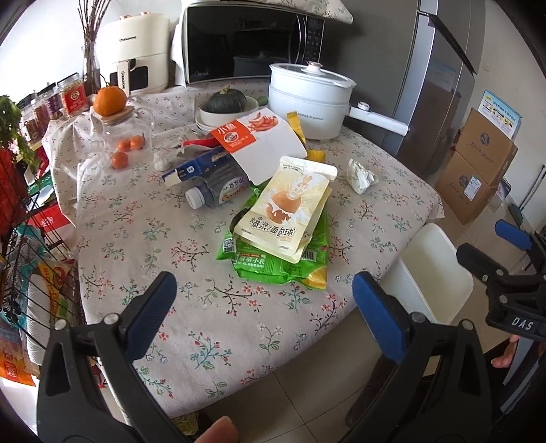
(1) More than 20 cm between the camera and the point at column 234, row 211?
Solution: Yes.
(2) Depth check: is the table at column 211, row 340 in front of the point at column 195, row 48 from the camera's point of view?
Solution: Yes.
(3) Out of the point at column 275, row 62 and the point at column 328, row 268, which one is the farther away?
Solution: The point at column 275, row 62.
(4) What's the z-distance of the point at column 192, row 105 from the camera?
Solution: Roughly 55.3 cm.
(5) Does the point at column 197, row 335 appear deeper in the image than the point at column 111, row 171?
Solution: No.
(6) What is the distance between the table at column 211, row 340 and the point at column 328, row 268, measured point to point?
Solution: Roughly 18.2 cm.
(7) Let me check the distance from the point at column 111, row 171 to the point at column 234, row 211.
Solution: Roughly 32.2 cm.
